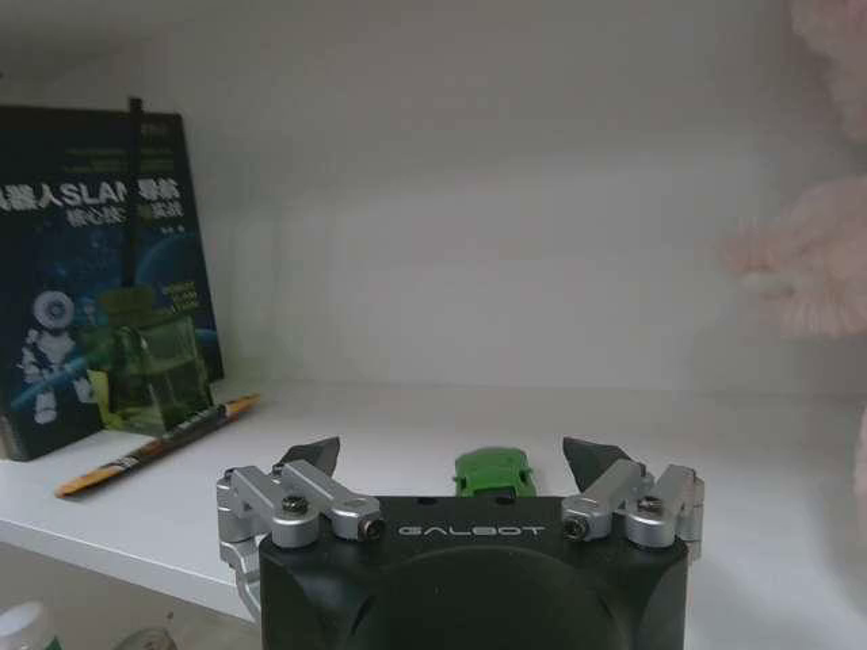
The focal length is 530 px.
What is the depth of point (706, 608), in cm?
18.8
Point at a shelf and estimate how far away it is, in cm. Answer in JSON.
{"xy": [759, 542], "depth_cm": 21.5}
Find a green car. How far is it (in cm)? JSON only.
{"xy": [491, 471], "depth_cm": 24.8}
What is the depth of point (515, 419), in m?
0.36
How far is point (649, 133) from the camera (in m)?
0.32
